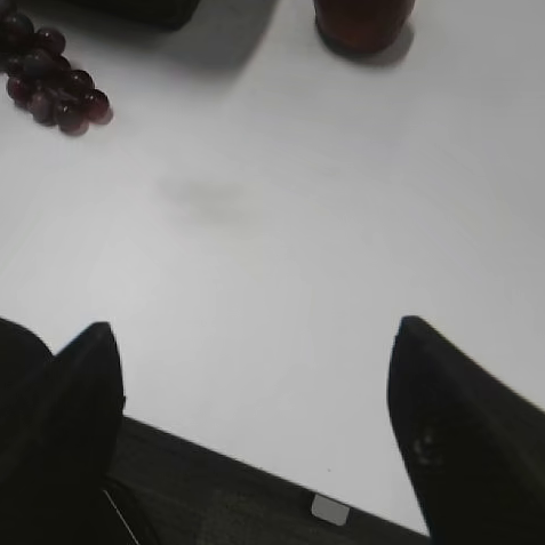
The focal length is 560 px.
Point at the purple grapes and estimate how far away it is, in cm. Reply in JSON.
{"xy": [46, 82], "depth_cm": 32.9}
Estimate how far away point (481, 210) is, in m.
0.315
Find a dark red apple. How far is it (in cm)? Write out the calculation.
Location: (360, 22)
Opposite edges: (315, 27), (403, 27)
Span in pixels = 403 − 315 = 88 px
Actual span ≈ 5.5 cm
Depth = focal length × actual span ÷ span in pixels = 560 × 5.5 ÷ 88 = 35.0 cm
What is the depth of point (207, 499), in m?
0.988
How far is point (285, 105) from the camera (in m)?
0.344
